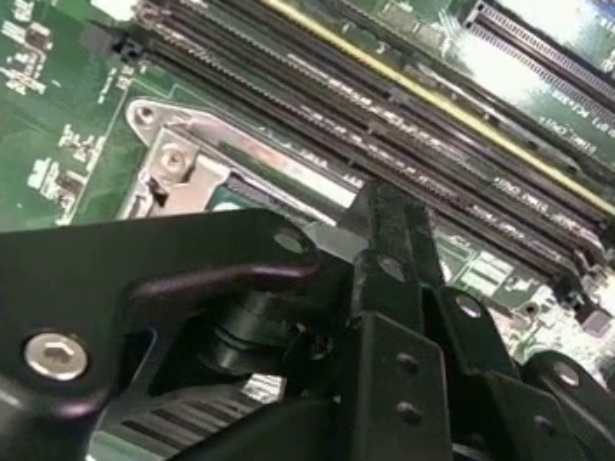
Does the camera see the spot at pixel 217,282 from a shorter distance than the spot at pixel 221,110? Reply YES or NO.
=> YES
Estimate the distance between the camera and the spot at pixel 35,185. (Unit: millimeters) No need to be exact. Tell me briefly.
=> 205 millimeters or so.
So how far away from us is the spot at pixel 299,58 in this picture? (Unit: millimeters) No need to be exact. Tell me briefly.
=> Around 179 millimeters.
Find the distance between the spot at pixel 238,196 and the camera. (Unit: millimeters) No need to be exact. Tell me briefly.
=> It's about 195 millimeters away.
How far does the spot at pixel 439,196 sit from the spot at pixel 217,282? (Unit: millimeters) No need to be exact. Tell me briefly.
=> Just about 110 millimeters.
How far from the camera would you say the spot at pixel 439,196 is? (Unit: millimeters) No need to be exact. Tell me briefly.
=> 194 millimeters, roughly.
